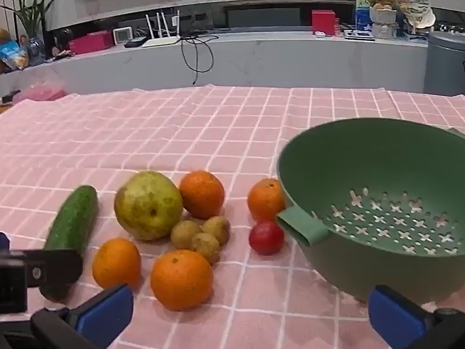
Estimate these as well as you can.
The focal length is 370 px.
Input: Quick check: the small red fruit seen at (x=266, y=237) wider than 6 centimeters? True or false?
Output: false
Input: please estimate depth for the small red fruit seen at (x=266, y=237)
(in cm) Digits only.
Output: 30.3
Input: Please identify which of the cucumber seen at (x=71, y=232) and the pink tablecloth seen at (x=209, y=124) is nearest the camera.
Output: cucumber
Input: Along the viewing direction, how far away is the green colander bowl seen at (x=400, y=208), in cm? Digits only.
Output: 34.9
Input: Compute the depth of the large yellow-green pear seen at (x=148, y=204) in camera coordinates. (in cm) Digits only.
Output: 30.2
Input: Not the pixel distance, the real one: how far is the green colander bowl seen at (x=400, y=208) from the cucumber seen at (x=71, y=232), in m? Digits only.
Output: 0.320
